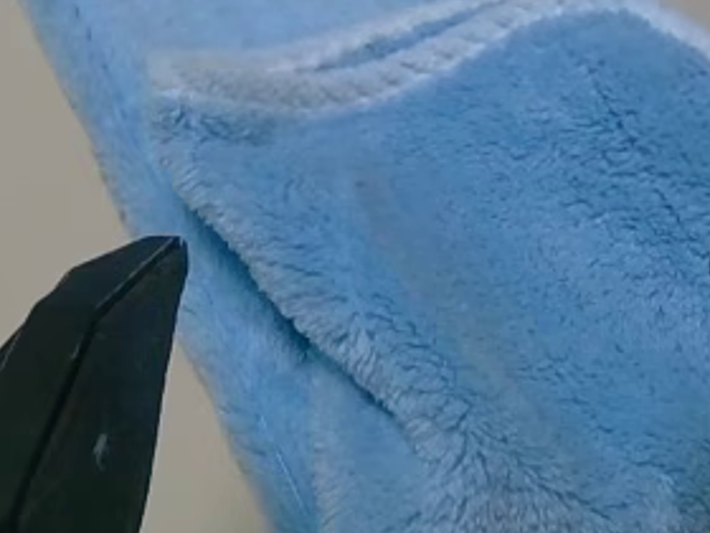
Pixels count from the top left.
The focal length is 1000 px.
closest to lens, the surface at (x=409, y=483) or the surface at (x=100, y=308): surface at (x=100, y=308)
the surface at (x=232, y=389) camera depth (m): 0.180
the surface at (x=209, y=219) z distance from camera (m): 0.188
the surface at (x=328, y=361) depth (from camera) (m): 0.180
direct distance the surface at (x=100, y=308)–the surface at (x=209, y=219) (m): 0.091
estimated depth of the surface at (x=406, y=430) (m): 0.172
